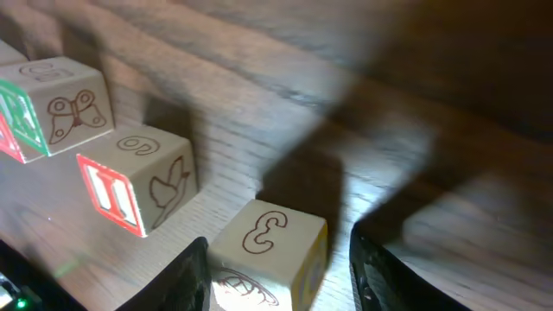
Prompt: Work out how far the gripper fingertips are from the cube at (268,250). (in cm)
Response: It's 1.0 centimeters.

